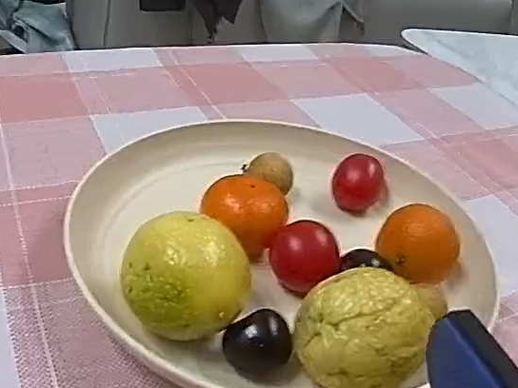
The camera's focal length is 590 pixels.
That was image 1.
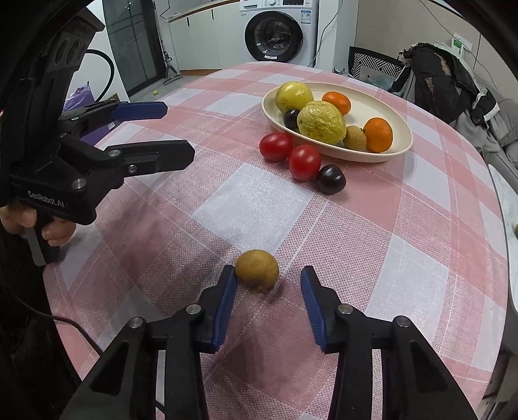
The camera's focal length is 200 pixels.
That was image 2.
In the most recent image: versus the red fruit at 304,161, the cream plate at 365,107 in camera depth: farther
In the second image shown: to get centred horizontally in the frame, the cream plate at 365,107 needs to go left.
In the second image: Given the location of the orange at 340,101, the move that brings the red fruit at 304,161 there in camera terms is 6 centimeters to the right, 11 centimeters up and 5 centimeters forward.
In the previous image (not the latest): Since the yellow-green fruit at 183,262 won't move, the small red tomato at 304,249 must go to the left in the image to meet it.
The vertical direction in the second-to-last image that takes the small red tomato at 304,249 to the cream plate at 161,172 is up.
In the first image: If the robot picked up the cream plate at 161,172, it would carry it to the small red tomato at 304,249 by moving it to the right in the frame.
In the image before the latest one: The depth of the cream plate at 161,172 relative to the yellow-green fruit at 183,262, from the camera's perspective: farther.
